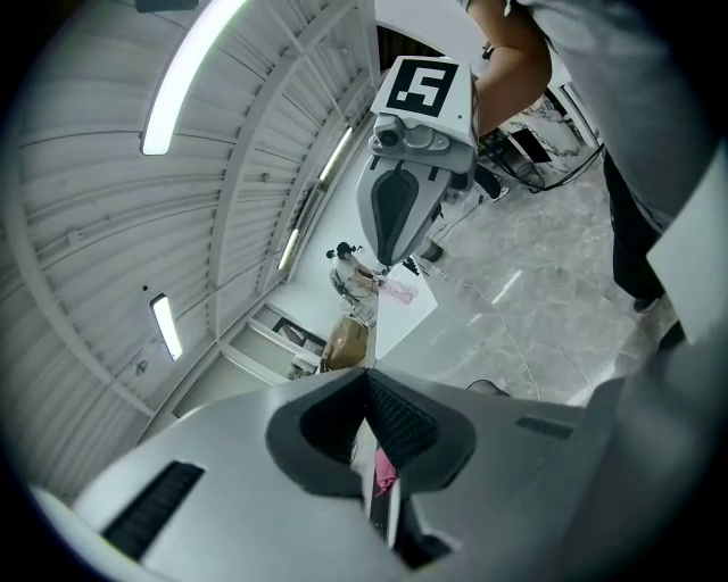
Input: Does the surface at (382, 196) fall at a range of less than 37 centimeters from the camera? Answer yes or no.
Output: yes
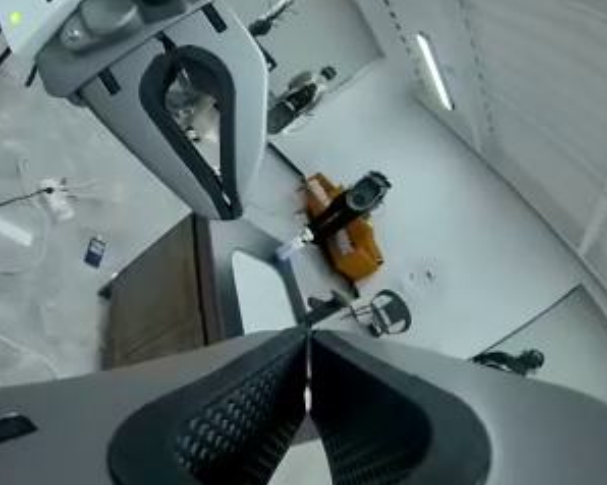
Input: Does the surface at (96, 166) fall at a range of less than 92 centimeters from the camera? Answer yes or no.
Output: no
